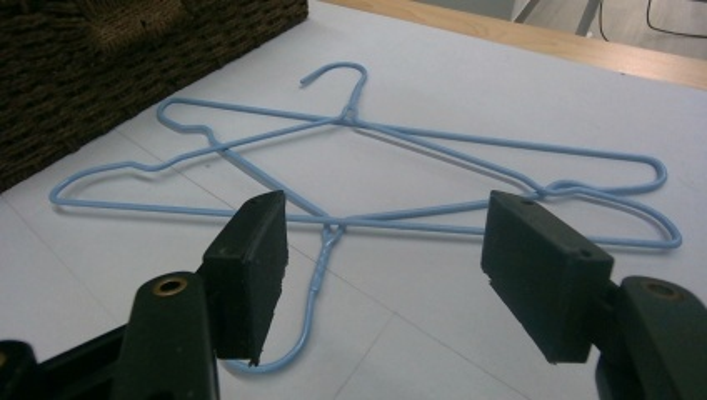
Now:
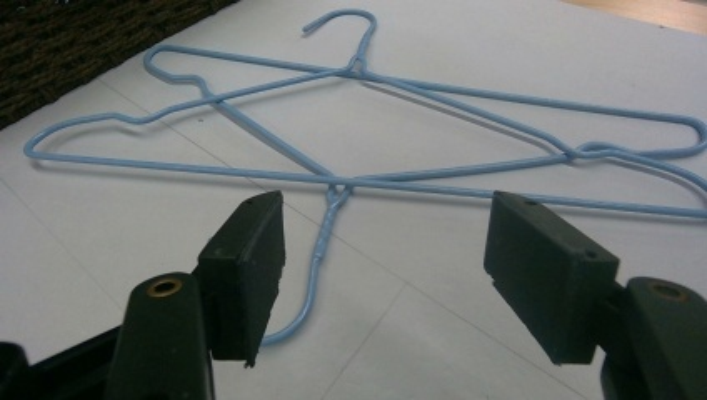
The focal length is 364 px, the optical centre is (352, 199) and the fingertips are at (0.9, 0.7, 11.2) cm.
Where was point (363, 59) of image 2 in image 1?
[355, 108]
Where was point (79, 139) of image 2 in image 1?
[98, 185]
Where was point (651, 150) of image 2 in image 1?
[613, 187]
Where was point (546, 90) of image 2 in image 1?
[519, 134]
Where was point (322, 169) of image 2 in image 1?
[318, 210]
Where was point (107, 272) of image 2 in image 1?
[121, 307]
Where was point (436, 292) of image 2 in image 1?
[421, 321]
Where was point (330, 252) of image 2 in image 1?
[325, 286]
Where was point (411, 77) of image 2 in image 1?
[397, 124]
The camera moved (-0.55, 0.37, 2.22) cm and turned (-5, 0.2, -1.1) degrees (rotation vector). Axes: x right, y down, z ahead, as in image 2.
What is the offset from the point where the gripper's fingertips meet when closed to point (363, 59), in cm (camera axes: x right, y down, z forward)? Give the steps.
In image 1: (355, 108)
Lens distortion: small, but the point shifts too little to triangulate reliably
Depth ≈ 27.4 cm
Right of the camera = (x - centre x) · depth / focal length = (363 - 352) · 27.4 / 364 = 0.8 cm
Down from the camera = (y - centre y) · depth / focal length = (59 - 199) · 27.4 / 364 = -10.5 cm
Offset = (right, down, depth) - fingertips = (0.8, -10.5, 27.4) - (0.9, 0.7, 11.2) = (-0.1, -11.2, 16.2) cm
Would the fingertips close on that exact spot? no
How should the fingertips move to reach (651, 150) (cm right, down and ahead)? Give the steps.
In image 1: (613, 187)
Lens distortion: small
Corrected for the turn = (613, 187) rotated by (5, -0.2, 1.1) degrees = (613, 160)
Disparity in x = 613 - 651 = -38 px
Pixels from centre = 613 - 352 = 261 px
Depth = (focal length · move right - pixels from centre · move ahead) / disparity = (364 · (-0.55) - 261 · 2.22) / (-38) = (-200.2 - 579.42) / (-38) = -779.62 / (-38) = 20.5 cm
Right of the camera ≈ 17.0 cm
Down from the camera ≈ -2.8 cm
Offset = (right, down, depth) - fingertips = (17.0, -2.8, 20.5) - (0.9, 0.7, 11.2) = (16.1, -3.5, 9.3) cm
Would the fingertips close on that exact spot? no
